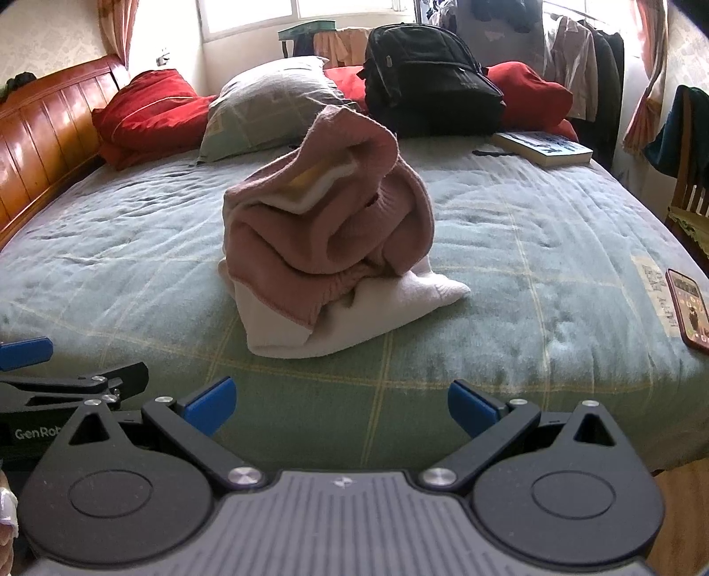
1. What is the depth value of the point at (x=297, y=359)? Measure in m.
0.292 m
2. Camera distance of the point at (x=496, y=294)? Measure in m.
0.323 m
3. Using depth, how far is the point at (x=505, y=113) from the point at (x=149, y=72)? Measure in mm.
1434 mm
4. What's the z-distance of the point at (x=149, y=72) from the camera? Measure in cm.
99.1 cm
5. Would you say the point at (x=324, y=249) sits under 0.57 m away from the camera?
yep
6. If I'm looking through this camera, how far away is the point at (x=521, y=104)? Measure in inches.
29.9 in
